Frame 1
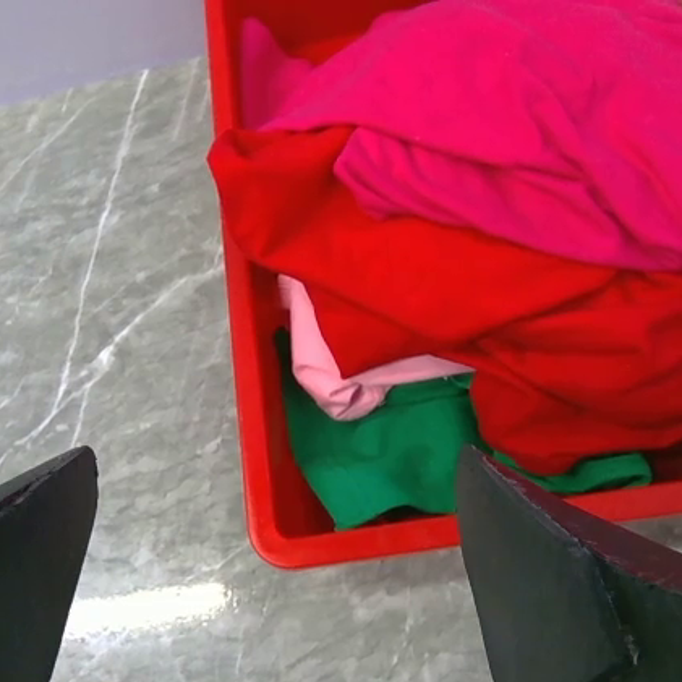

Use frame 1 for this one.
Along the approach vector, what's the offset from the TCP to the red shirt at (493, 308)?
Roughly 14.2 cm
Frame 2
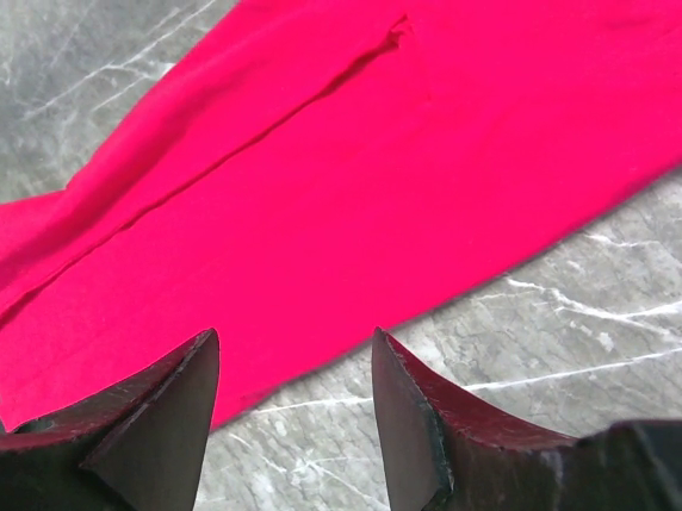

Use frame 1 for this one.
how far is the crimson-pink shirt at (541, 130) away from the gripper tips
Roughly 24.2 cm
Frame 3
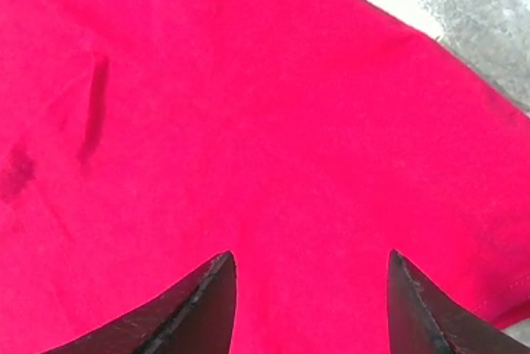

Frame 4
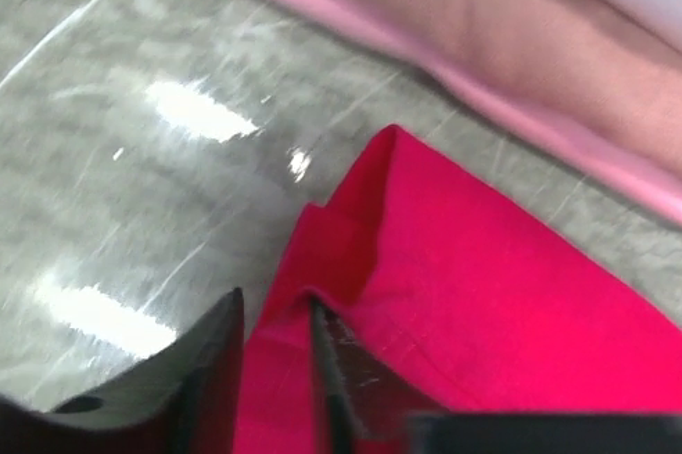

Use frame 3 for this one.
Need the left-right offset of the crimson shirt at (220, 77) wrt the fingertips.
4.5 cm to the left
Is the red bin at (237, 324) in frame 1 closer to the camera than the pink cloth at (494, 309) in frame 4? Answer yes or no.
No
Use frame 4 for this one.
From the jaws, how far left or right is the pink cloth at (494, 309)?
6.9 cm to the right
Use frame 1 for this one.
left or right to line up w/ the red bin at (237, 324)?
Left
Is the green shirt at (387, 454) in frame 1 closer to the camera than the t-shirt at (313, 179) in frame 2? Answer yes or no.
No
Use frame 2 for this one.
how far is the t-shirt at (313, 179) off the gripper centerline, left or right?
0.6 cm to the right
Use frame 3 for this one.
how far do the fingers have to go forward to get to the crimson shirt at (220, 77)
Roughly 12.2 cm
